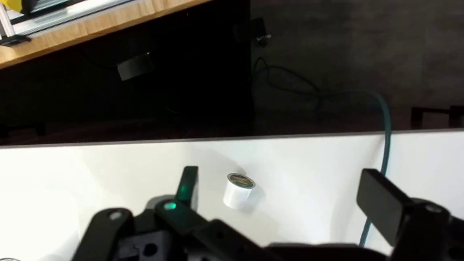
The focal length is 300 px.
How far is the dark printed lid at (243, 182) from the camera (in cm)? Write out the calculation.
True size ~ 4.8 cm
Edge pixels: (228, 174), (253, 187)
Apparent size = sqrt((253 - 228)**2 + (187 - 174)**2) = 28 px
Distance from the camera = focal length * true size / apparent size = 300 * 4.8 / 28 = 51.4 cm
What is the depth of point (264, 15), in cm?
125.6
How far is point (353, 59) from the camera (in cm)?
128.8
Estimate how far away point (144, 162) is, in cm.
51.6
